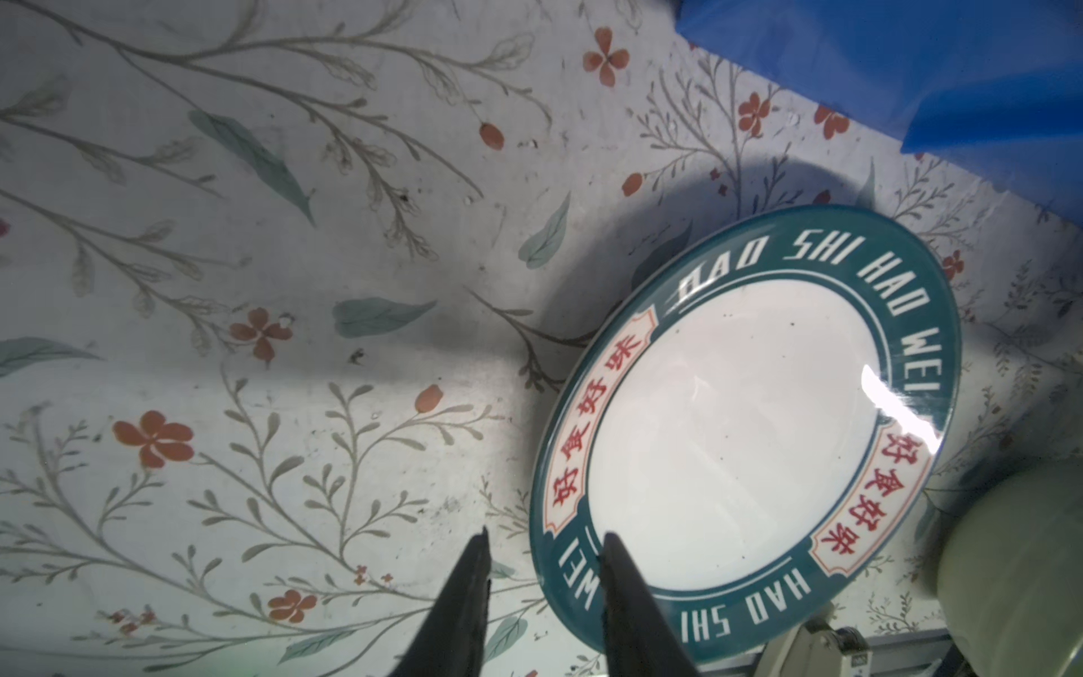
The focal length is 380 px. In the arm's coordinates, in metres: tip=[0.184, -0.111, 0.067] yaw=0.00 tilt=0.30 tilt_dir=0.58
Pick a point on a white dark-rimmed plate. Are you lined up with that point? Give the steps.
White dark-rimmed plate: pixel (742, 438)
Where the gripper would land: (500, 431)
Error right in the image: about 0.109 m
Error up in the image: about -0.017 m
Image right, in the arm's axes = (cos(yaw), sin(yaw)) = (cos(0.00), sin(0.00)) = (1.000, 0.000)
Image up, in the arm's axes = (-sin(yaw), cos(yaw)) = (0.000, 1.000)
Move = error right * image right + error up * image up = 0.109 * (1.000, 0.000) + (-0.017) * (0.000, 1.000) = (0.109, -0.017) m
New position = tip + move = (0.184, -0.111) + (0.109, -0.017) = (0.293, -0.128) m
Distance to move = sqrt(0.109^2 + (-0.017)^2) = 0.110 m
Lined up (within 0.02 m)? 0.110 >= 0.02, so no
